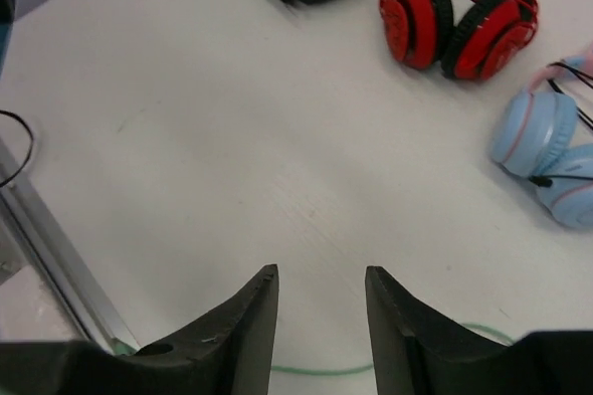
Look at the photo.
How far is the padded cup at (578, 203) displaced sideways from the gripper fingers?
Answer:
right by 21.6 cm
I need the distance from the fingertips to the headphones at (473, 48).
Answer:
33.3 cm
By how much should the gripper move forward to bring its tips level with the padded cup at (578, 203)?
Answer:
14.2 cm
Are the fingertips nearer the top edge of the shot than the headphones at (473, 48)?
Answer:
no
